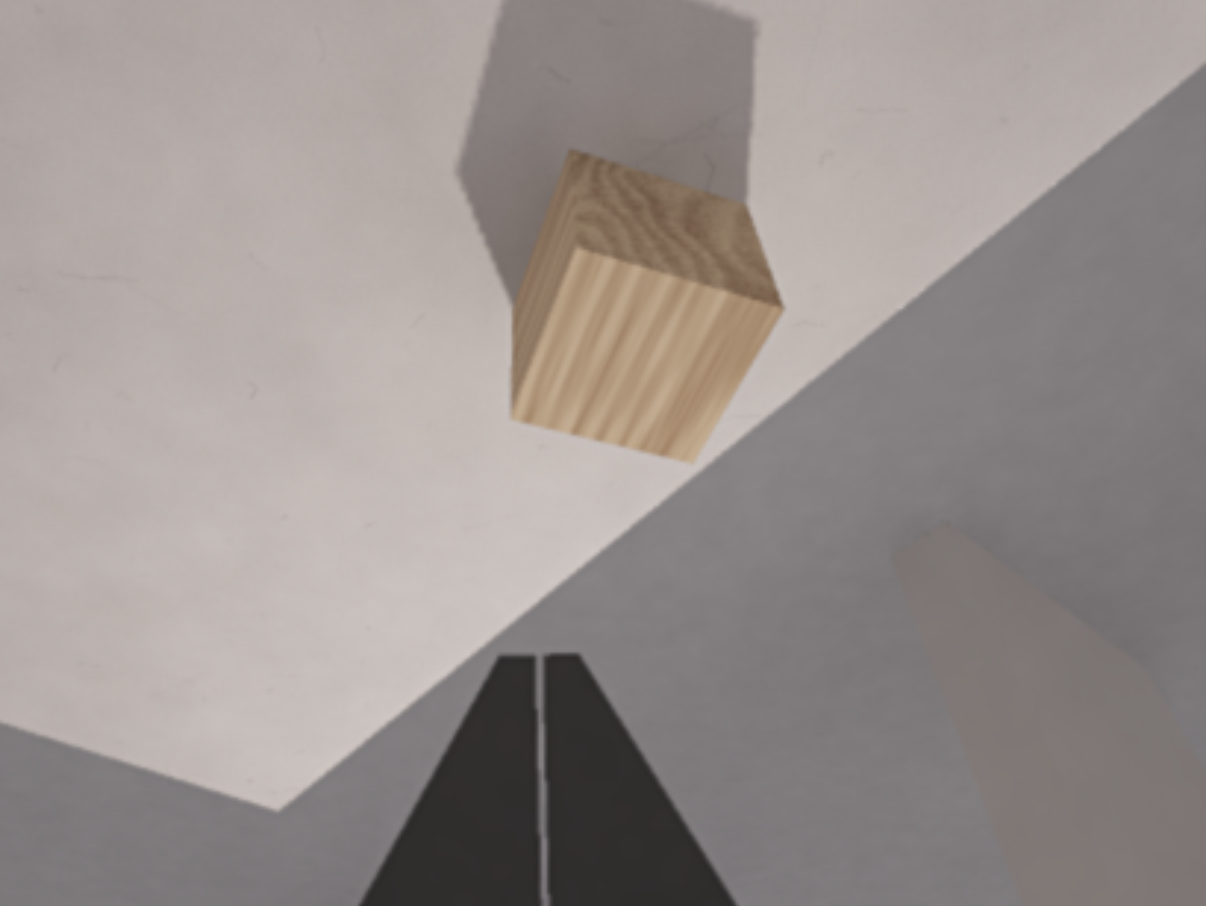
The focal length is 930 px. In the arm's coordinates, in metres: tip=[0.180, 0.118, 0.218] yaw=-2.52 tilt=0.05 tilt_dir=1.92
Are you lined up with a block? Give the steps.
Block: at (639, 310)
Going straight down, the gripper lands at: (534, 133)
Error right in the picture ≈ 0.021 m
Error up in the picture ≈ -0.017 m
Picture right, in the arm's axes = (cos(yaw), sin(yaw)) = (cos(-2.52), sin(-2.52)) = (-0.813, -0.582)
Picture up, in the arm's axes = (-sin(yaw), cos(yaw)) = (0.582, -0.813)
Move = error right × picture right + error up × picture up = 0.021 × (-0.813, -0.582) + (-0.017) × (0.582, -0.813) = (-0.027, 0.002) m
Goal = tip + move = (0.180, 0.118) + (-0.027, 0.002) = (0.153, 0.120) m
Distance to move = √((-0.027)² + 0.002²) = 0.027 m
Lined up (within 0.02 m)? 0.027 ≥ 0.02, so no
